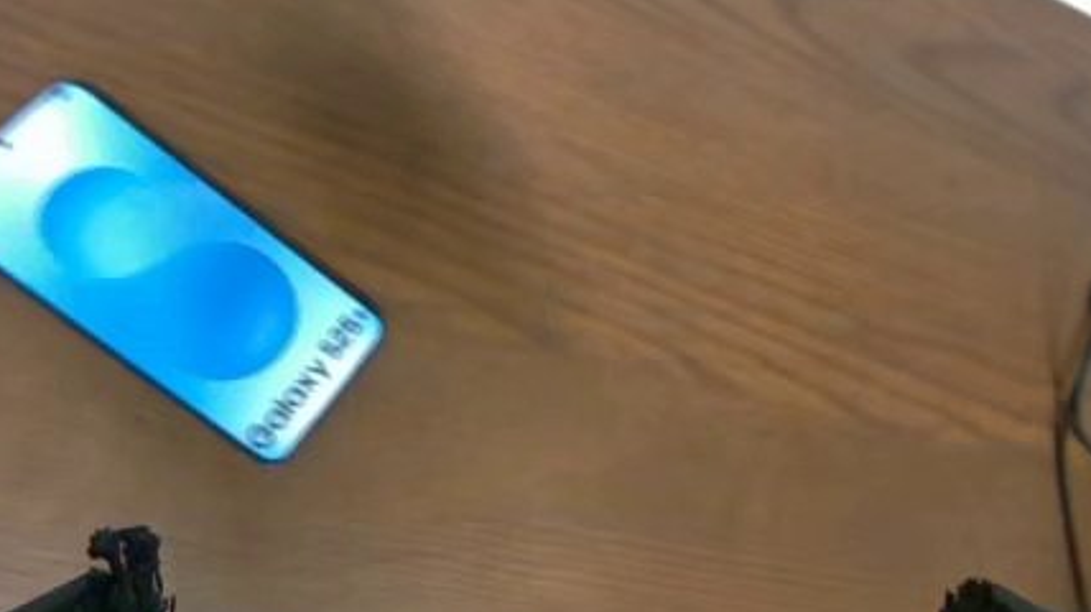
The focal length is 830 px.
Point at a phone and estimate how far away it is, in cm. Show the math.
Location: (75, 202)
Edge pixels: (99, 339), (214, 186)
Apparent size = √((214 - 99)² + (339 - 186)²) = 191 px
True size ≈ 7.4 cm
Distance = focal length · true size / apparent size = 830 · 7.4 / 191 = 32.2 cm
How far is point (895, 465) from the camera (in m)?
0.438
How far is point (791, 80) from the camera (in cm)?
47.6
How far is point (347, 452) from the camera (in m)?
0.330
